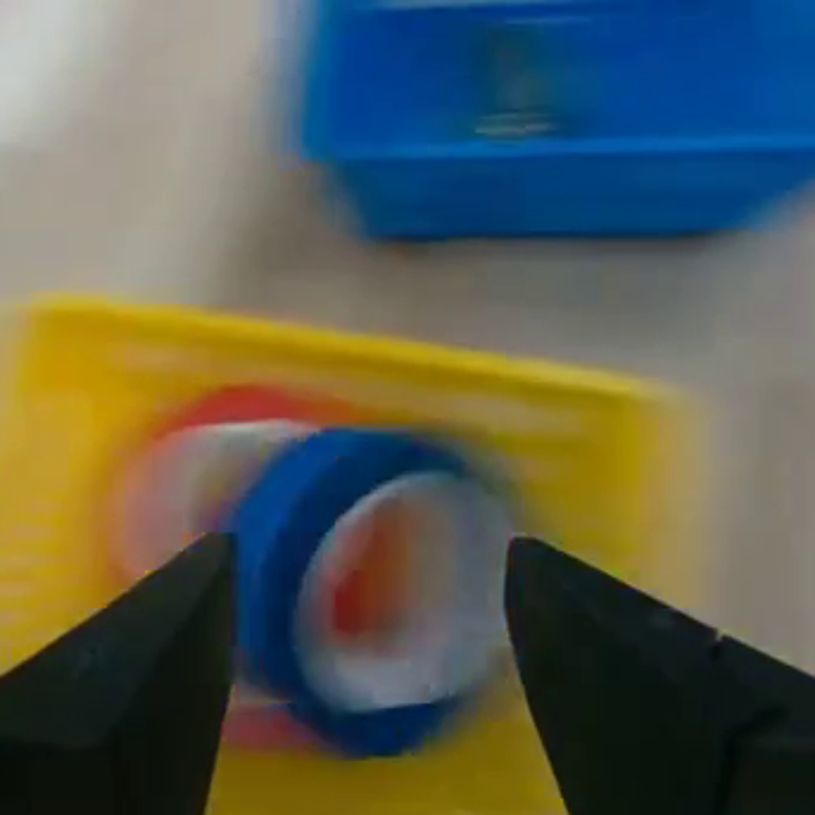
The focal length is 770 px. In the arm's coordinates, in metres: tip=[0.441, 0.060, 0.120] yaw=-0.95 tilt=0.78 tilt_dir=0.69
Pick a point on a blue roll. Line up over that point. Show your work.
Blue roll: pixel (355, 583)
Going straight down, the gripper lands at: (371, 627)
Error right in the picture ~ -0.003 m
Error up in the picture ~ 0.008 m
Picture right, in the arm's axes = (cos(yaw), sin(yaw)) = (cos(-0.95), sin(-0.95)) = (0.582, -0.813)
Picture up, in the arm's axes = (-sin(yaw), cos(yaw)) = (0.813, 0.582)
Move = error right * picture right + error up * picture up = -0.003 * (0.582, -0.813) + 0.008 * (0.813, 0.582) = (0.005, 0.007) m
New position = tip + move = (0.441, 0.060) + (0.005, 0.007) = (0.446, 0.067) m
Length of the move = sqrt(0.005**2 + 0.007**2) = 0.009 m
Lined up already (within 0.02 m)? 0.009 < 0.02, so yes
